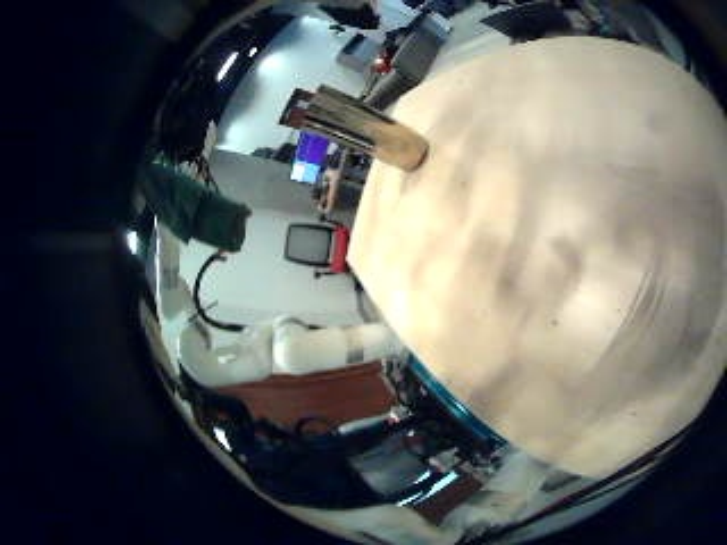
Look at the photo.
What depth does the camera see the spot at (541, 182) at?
201 mm
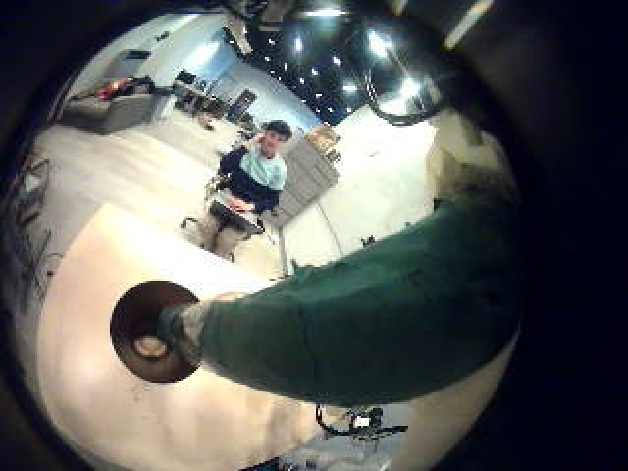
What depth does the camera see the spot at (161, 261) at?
394 mm
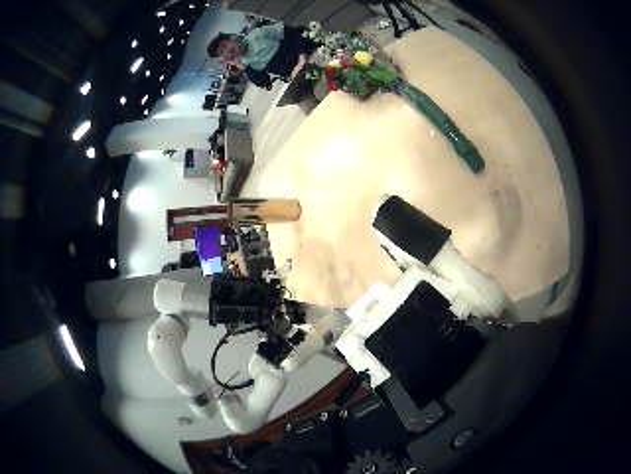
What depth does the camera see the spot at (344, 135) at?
429 mm
